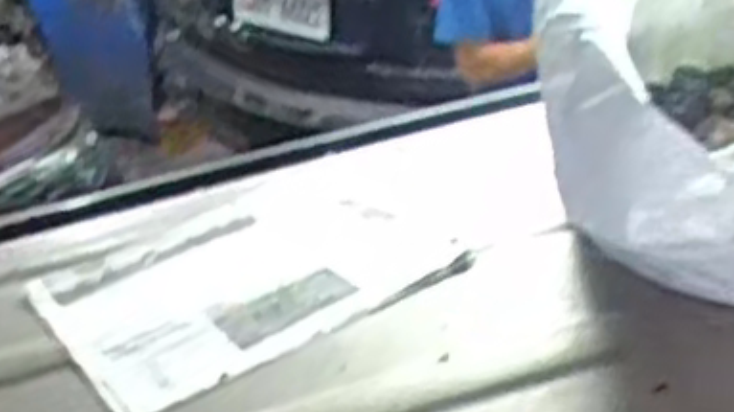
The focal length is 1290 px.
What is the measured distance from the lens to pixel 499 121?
4.720 feet

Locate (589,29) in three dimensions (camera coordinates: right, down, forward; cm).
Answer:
(17.2, -13.7, 99.2)

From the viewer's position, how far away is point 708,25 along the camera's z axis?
46.62 inches

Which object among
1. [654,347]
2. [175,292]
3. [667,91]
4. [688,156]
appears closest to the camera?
[688,156]

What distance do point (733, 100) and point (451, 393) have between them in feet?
1.13

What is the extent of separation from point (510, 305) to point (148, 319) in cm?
31.8

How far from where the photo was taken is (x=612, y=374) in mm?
944

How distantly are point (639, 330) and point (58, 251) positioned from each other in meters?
0.62

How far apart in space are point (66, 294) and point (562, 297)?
458mm

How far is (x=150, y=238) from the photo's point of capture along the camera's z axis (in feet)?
4.34

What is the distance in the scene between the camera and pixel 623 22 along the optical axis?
3.967 feet

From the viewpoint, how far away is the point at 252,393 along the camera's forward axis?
1012 millimetres

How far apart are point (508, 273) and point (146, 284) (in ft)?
1.12

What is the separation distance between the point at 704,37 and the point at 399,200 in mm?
335

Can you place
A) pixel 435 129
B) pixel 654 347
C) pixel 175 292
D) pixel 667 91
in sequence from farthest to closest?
pixel 435 129
pixel 175 292
pixel 667 91
pixel 654 347

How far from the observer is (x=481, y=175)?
1.28 meters

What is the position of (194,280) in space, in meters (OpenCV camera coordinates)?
(-0.153, 0.067, 1.190)

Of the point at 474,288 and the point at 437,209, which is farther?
the point at 437,209

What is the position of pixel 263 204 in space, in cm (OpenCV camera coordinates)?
(-10.1, -0.2, 130.4)

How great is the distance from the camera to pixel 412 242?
118.1cm

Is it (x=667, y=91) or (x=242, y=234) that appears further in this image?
(x=242, y=234)

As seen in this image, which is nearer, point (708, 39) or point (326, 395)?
point (326, 395)

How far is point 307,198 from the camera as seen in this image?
4.252ft
